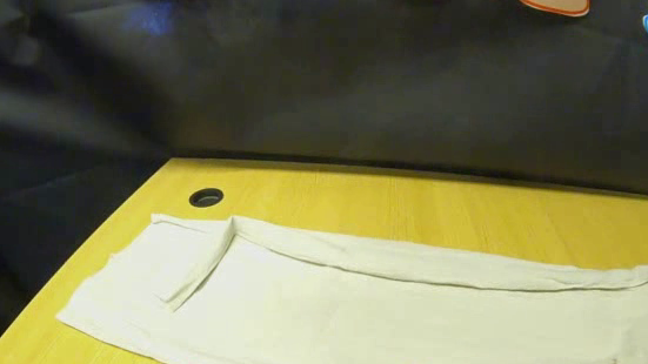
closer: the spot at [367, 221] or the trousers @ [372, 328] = trousers @ [372, 328]
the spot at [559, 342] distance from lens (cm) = 28
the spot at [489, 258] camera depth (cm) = 40
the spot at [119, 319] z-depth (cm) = 33
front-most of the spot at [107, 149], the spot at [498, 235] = spot at [498, 235]
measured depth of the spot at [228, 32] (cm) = 47
